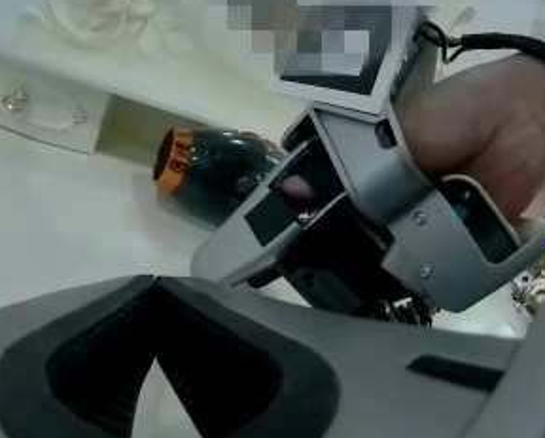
**how far away is the small drawer at pixel <23, 105> from the camera in this shot**
The depth of the small drawer at pixel <23, 105> is 18.4 cm.

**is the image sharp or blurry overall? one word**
Blurry

**Please compare the point at <324, 291> and the point at <91, 127> and say which is nearer to the camera.**
Between the point at <91, 127> and the point at <324, 291>, the nearer to the camera turns out to be the point at <324, 291>.

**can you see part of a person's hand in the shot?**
Yes, at the right side.

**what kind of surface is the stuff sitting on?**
It's a smooth white tabletop, looks like a dresser or vanity.

**I want to know how far the point at <402, 35> is from the camera.**
The estimated depth of the point at <402, 35> from the camera is 11.0 cm.

